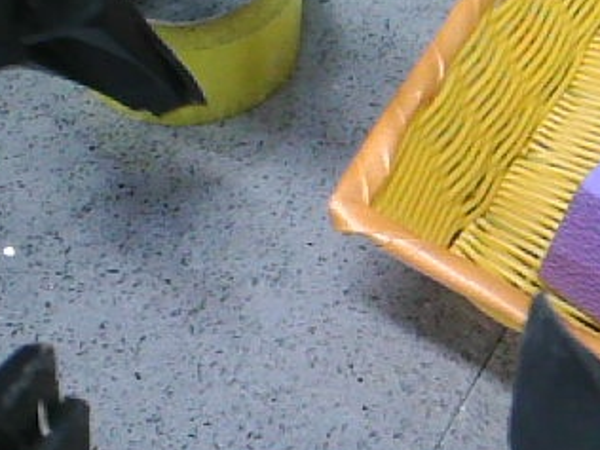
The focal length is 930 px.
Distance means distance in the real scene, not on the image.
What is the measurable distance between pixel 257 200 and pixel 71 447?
0.280 metres

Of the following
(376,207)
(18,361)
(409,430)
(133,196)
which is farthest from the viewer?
(133,196)

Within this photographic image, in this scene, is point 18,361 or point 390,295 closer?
point 18,361

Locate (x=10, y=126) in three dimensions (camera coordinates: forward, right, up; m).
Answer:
(0.404, -0.127, 0.043)

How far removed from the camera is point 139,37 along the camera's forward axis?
0.288m

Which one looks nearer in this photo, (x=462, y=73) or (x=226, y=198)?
(x=462, y=73)

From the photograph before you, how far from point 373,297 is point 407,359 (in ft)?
0.092

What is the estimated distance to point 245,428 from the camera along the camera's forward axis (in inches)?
13.25

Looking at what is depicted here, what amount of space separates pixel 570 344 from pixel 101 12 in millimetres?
202

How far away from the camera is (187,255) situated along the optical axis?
37.3 cm

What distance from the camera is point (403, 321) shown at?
361 mm

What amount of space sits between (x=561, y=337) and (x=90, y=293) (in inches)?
10.86

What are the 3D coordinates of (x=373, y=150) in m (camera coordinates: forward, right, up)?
(0.319, 0.025, 0.025)

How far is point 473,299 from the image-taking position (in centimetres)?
29.2

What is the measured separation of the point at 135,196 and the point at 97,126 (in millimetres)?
42

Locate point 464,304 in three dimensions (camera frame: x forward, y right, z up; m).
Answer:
(0.366, 0.063, -0.030)

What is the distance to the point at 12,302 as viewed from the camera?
35.8 cm

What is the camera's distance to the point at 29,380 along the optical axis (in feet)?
0.332

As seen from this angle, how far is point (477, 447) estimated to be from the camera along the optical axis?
1.106 feet

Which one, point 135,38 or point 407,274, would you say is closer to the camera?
point 135,38

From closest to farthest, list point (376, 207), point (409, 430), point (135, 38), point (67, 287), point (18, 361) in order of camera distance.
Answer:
point (18, 361), point (135, 38), point (376, 207), point (409, 430), point (67, 287)

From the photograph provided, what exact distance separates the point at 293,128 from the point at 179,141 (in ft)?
0.166

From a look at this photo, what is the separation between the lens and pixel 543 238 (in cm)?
37.3
